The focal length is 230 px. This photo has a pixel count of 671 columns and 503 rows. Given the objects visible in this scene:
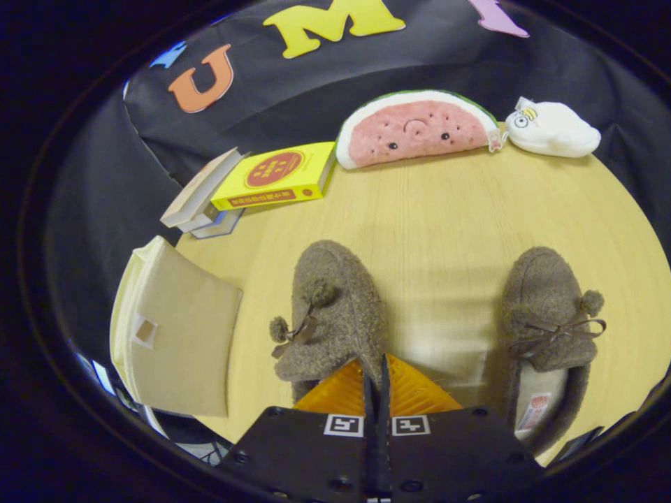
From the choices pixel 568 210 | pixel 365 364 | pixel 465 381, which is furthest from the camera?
pixel 568 210

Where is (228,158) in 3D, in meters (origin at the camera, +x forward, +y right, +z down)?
(0.537, -0.323, -0.294)

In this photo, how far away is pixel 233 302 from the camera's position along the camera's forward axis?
322 millimetres

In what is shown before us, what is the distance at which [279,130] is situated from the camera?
652mm

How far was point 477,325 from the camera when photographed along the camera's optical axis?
171mm

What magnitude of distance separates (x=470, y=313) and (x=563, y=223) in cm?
19.5

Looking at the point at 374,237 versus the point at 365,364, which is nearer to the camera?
the point at 365,364

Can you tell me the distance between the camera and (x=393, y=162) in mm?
401

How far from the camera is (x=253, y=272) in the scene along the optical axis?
14.47 inches

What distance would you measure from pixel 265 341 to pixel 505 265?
312mm

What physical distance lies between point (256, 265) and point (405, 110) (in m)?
0.392

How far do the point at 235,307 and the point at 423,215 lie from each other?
324 millimetres

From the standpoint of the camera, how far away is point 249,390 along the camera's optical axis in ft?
0.759

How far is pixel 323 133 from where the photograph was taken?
25.33 inches

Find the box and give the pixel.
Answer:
(172, 335)

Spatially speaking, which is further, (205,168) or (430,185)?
(205,168)

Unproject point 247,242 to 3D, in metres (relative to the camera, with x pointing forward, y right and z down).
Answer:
(0.434, -0.182, -0.020)

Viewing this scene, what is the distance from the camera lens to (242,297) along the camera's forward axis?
13.50 inches

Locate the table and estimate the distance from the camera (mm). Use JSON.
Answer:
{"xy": [442, 209], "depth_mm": 278}
